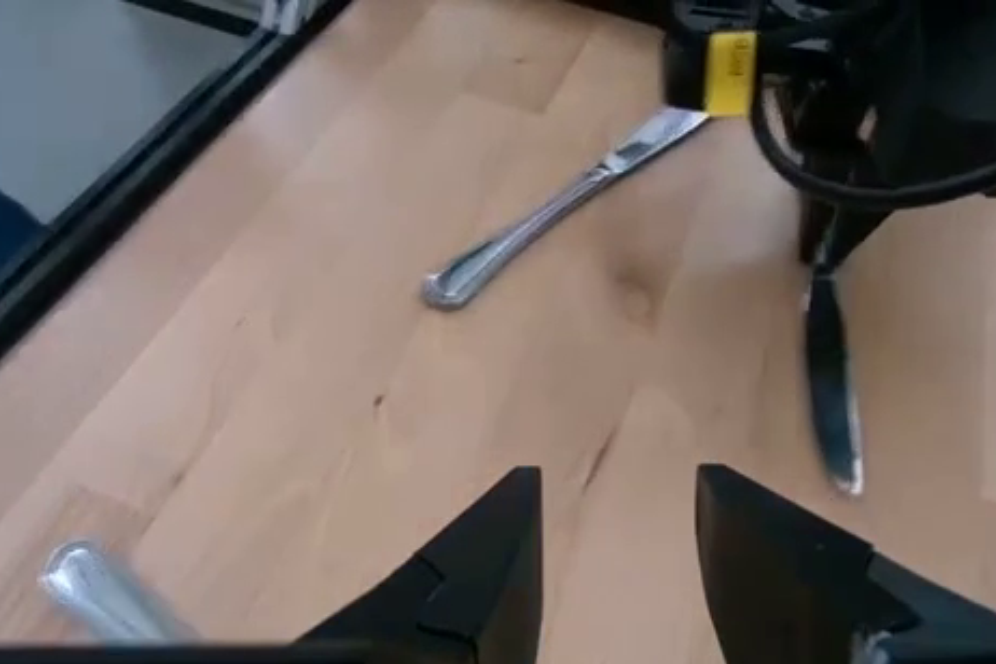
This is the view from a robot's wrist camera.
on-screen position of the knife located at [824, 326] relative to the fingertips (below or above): above
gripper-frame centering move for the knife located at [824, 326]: right by 10.7 cm and down by 2.6 cm
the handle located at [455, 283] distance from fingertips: 20.5 cm
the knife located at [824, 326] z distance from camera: 30.2 cm
